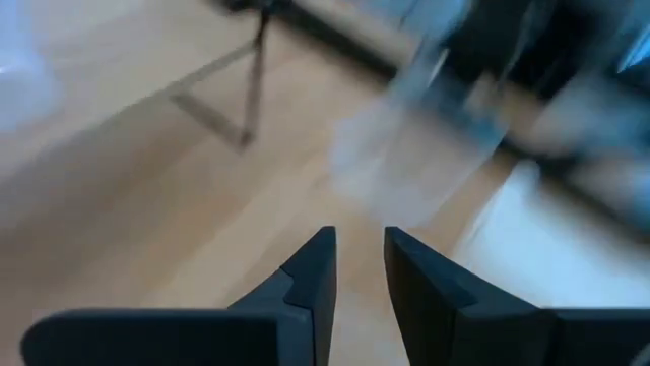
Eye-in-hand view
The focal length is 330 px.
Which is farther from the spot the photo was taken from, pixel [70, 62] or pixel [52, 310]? pixel [70, 62]
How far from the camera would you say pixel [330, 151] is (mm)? 430
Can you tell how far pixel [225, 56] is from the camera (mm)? 483
